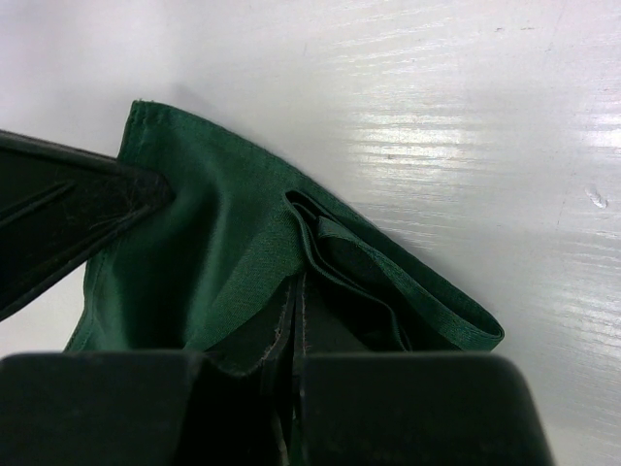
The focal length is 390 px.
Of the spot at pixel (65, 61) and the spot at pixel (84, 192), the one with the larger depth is the spot at pixel (65, 61).
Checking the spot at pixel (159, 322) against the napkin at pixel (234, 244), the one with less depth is the napkin at pixel (234, 244).
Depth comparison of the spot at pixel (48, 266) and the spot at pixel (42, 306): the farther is the spot at pixel (42, 306).
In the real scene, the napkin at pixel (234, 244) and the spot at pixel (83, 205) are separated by 0.06 m, point to point.
